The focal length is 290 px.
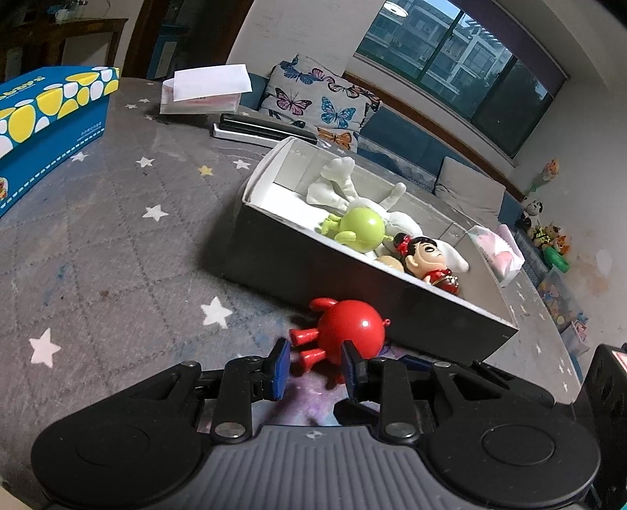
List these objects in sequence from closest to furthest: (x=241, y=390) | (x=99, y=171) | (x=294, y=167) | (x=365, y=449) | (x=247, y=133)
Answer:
(x=365, y=449) < (x=241, y=390) < (x=99, y=171) < (x=294, y=167) < (x=247, y=133)

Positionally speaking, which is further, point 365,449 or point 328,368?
point 328,368

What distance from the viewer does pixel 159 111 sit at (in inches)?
15.20

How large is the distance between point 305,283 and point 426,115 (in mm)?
2570

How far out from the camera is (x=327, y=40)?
58.05 inches

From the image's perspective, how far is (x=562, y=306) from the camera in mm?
1424

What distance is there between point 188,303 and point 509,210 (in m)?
2.646

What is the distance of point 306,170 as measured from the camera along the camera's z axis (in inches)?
13.60

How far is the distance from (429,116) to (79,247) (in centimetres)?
267.9

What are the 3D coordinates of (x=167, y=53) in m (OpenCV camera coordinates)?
(-1.587, -2.377, 2.127)

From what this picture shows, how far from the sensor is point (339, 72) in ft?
5.409

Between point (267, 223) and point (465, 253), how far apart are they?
0.300 metres

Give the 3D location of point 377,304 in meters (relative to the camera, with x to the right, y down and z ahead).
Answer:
(0.048, 0.021, 0.220)

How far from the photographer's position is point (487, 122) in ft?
7.530

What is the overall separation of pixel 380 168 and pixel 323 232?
0.403 meters

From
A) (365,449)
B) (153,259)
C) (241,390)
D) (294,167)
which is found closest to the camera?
(365,449)

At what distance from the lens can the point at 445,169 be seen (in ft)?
6.071

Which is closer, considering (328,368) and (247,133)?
(328,368)

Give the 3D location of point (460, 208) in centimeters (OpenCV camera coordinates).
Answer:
(103.2, -48.6, 185.5)

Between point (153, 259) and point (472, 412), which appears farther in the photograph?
point (153, 259)

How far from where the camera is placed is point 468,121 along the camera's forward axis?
2309 mm

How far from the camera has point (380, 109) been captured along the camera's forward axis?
1669 mm

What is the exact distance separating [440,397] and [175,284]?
7.52 inches
